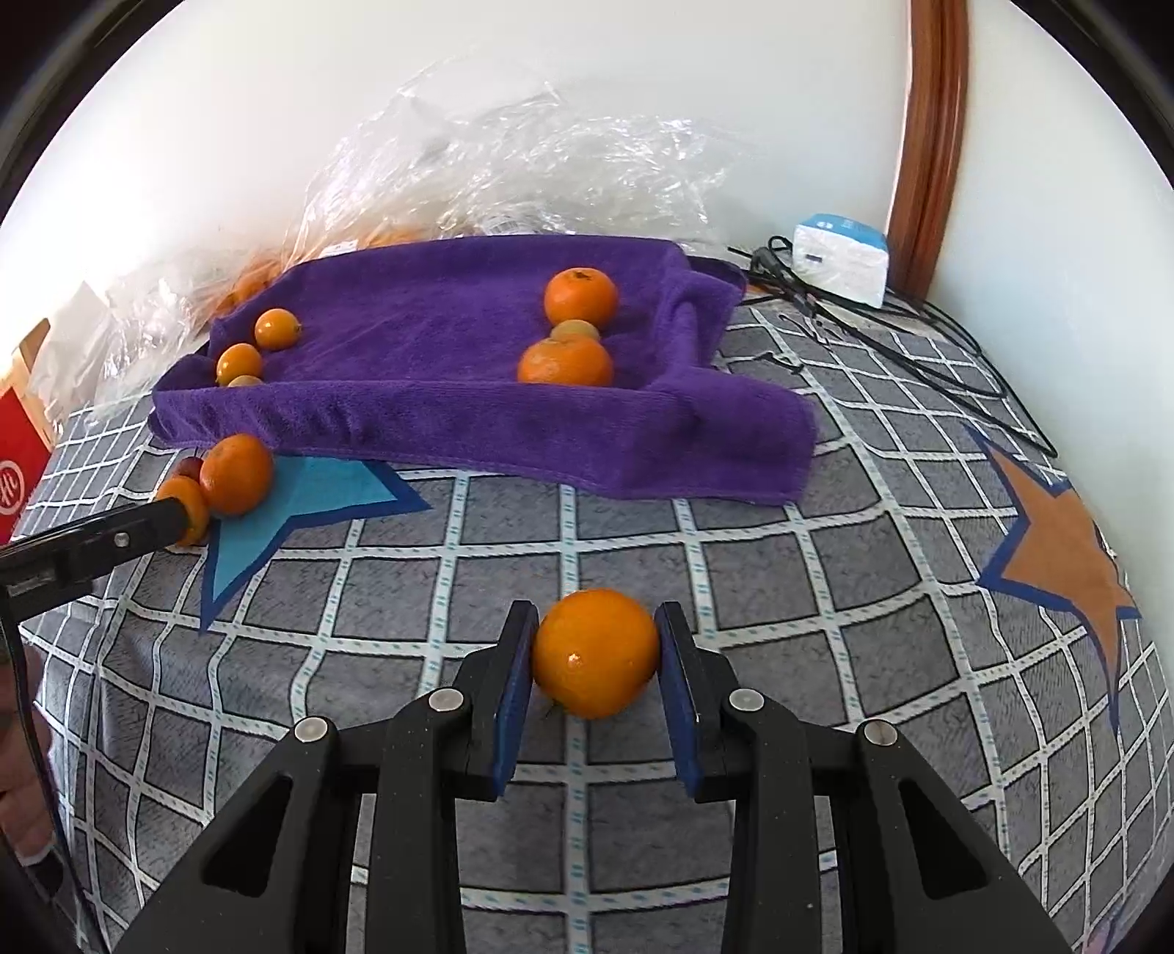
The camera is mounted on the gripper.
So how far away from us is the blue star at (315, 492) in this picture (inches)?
About 6.8 inches from the camera.

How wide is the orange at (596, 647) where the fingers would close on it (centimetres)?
My estimate is 2.8 centimetres.

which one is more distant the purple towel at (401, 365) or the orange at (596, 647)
The purple towel, it's more distant.

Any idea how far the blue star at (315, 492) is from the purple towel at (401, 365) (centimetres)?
Approximately 9.2 centimetres.

